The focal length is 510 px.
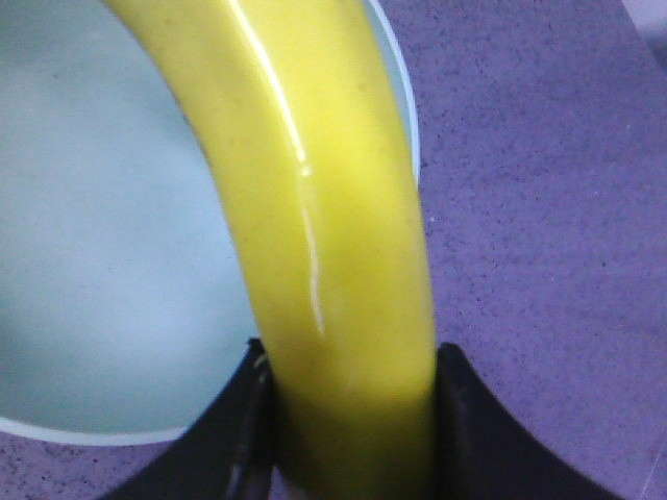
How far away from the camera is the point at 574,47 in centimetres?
42.3

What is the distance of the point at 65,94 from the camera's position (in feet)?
0.726

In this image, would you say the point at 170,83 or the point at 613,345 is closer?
the point at 170,83

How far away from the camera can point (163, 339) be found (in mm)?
213

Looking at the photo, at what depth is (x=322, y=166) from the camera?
0.260 ft

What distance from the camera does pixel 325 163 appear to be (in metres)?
0.079

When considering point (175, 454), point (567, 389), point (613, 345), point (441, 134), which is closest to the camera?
point (175, 454)

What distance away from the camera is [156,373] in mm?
193

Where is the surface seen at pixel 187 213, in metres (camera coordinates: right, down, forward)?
(-0.072, -0.013, 0.245)

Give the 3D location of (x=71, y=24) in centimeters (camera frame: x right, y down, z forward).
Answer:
(-11.2, -9.0, 21.6)

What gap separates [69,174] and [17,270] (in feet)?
0.150

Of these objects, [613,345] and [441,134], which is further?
[613,345]

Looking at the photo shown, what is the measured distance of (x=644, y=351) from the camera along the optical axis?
449 mm

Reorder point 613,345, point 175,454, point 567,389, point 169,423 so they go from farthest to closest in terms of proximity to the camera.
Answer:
point 613,345
point 567,389
point 169,423
point 175,454

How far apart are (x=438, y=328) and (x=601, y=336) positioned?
0.173 meters

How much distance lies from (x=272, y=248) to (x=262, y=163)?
0.046ft

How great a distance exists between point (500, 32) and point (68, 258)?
328 mm

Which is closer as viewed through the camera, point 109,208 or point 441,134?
point 109,208

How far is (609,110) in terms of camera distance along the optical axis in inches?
17.40

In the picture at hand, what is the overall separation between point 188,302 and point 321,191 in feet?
0.554

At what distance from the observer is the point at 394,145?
86 millimetres

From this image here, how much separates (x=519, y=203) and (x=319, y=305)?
332 mm

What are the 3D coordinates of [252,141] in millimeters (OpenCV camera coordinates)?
(-13, -15, 80)
